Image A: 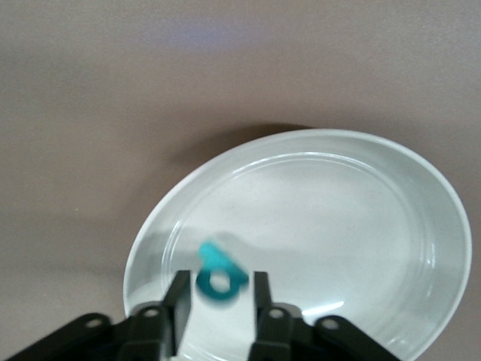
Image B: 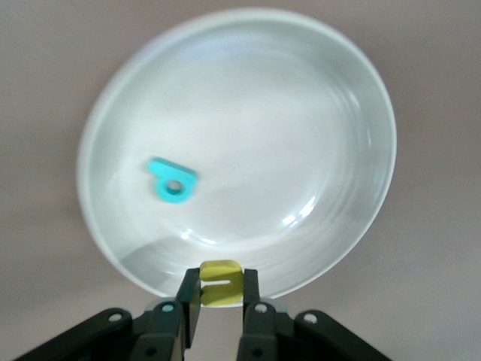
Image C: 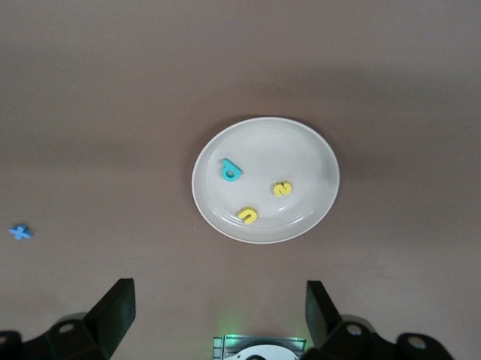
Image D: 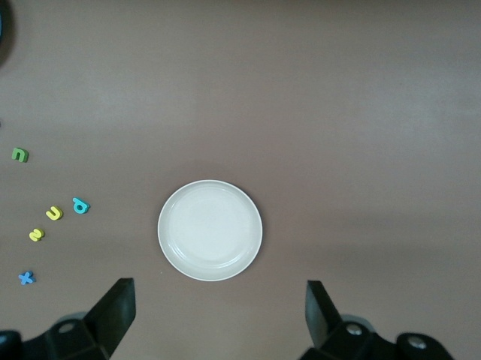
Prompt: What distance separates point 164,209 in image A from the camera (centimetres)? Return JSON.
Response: {"value_cm": 15.2}

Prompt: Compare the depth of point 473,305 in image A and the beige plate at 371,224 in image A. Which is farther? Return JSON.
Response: {"value": "point 473,305 in image A"}

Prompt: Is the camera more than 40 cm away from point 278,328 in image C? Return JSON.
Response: {"value": true}

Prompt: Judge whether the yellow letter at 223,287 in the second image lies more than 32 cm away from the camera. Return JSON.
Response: {"value": false}

